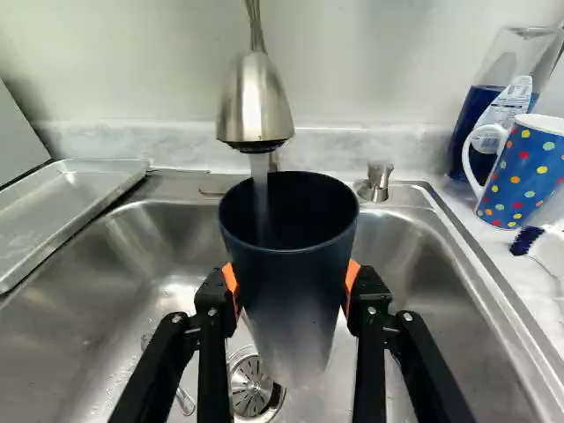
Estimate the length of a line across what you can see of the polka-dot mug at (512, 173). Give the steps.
Actual span ≈ 14.0 cm
Edges: (512, 126), (512, 228)
Span in pixels = 228 - 126 = 102 px
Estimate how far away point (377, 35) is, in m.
0.323
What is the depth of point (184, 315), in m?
0.123
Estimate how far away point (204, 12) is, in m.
0.322
